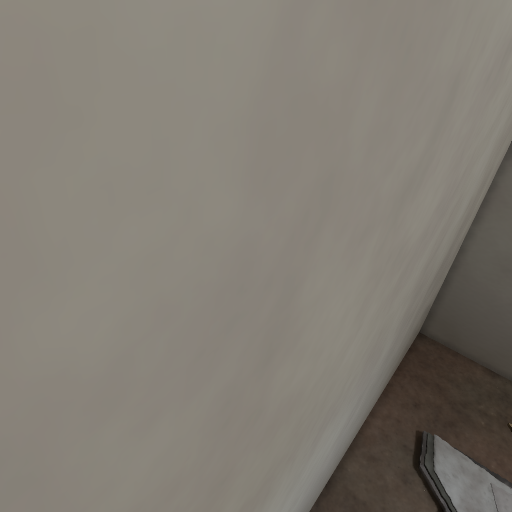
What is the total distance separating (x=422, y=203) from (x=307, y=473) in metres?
0.723

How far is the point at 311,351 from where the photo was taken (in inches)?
21.43

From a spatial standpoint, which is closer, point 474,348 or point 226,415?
point 226,415

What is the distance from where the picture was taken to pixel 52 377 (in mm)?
183

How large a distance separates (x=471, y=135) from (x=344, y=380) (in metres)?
0.523

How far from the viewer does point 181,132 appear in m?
0.181

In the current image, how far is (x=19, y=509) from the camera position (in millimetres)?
205

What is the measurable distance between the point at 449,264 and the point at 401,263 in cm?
134.5

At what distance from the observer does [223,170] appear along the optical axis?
0.218 metres

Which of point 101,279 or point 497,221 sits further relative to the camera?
point 497,221

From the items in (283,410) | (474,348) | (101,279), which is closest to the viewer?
(101,279)

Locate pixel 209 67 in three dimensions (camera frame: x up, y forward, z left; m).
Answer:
(0.074, 0.178, 0.018)

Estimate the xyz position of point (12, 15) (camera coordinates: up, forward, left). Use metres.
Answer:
(0.060, 0.112, 0.060)

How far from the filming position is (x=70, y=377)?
193 millimetres

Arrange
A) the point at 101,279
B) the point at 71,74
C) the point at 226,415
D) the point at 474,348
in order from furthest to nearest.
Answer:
the point at 474,348 → the point at 226,415 → the point at 101,279 → the point at 71,74

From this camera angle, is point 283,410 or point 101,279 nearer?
point 101,279

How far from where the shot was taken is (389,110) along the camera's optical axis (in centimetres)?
38.3

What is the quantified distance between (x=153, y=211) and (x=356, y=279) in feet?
1.385

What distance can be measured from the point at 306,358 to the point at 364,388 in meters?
0.864

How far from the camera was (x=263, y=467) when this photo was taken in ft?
2.027

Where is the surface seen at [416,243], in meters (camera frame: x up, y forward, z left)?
(0.024, 0.870, -0.309)

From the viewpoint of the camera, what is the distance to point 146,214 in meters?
0.186

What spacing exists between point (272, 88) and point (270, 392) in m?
0.338
